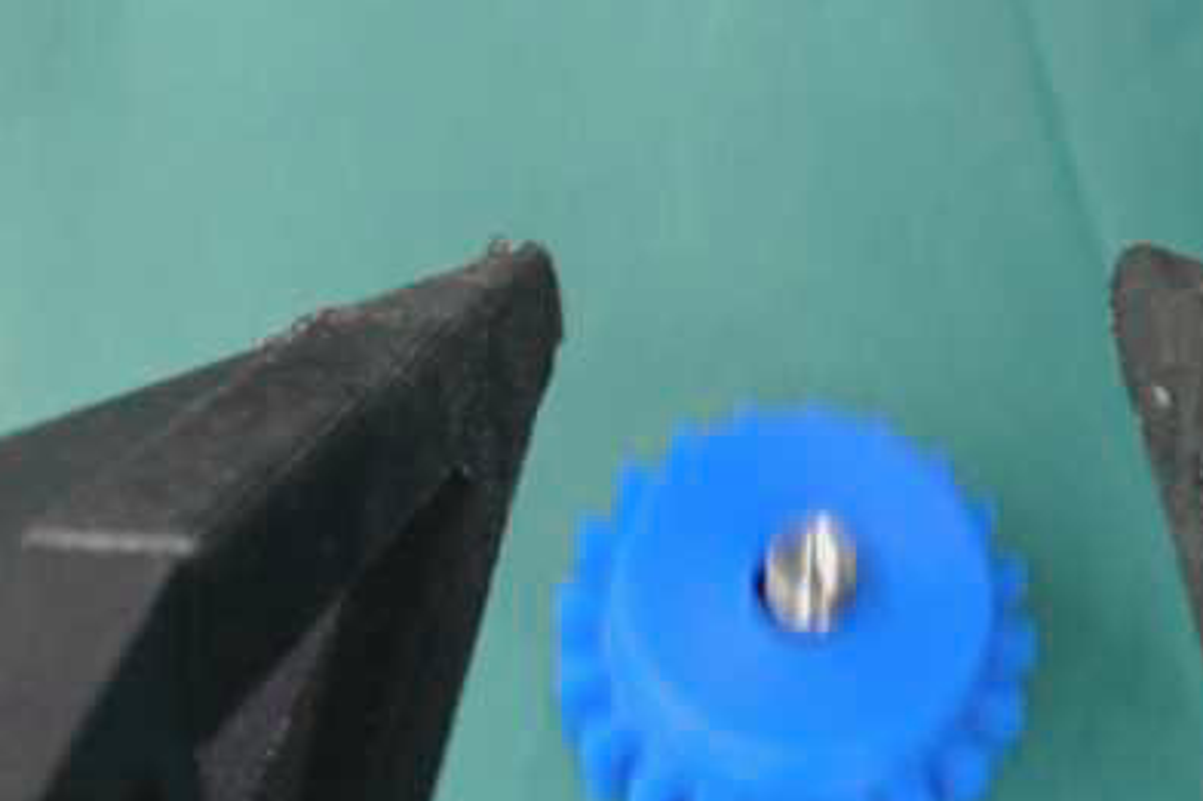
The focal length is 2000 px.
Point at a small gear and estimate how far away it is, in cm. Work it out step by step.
Location: (799, 679)
Edges: (560, 639), (1032, 639)
Size in the image = 1032 - 560 = 472 px
True size: about 6.2 cm
Depth = focal length * true size / size in the image = 2000 * 6.2 / 472 = 26.3 cm
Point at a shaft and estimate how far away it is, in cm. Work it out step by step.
Location: (811, 569)
Edges: (807, 517), (807, 633)
Size in the image = 633 - 517 = 116 px
True size: about 1.5 cm
Depth = focal length * true size / size in the image = 2000 * 1.5 / 116 = 25.9 cm
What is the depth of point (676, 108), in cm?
34.1
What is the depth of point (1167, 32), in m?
0.36
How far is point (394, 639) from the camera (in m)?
0.13
